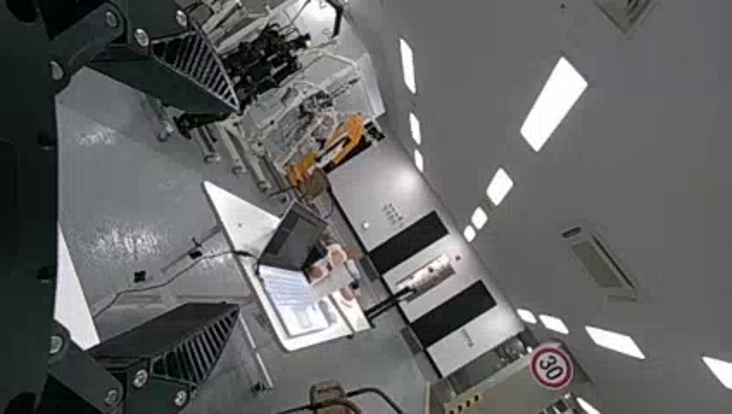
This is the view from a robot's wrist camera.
| the point at (128, 121) ↔ the point at (187, 128) distance (feet) | 2.4 |
| depth at the point at (491, 133) (feet) | 15.0 |
| proximity winner the point at (187, 128) vs the point at (372, 218) | point at (187, 128) |
| the point at (532, 78) distance to camera (feet) | 10.1 |
| the point at (128, 121) distance from viewpoint (feet) | 8.3 |
| farther of the point at (693, 306) and the point at (698, 57) | point at (693, 306) |
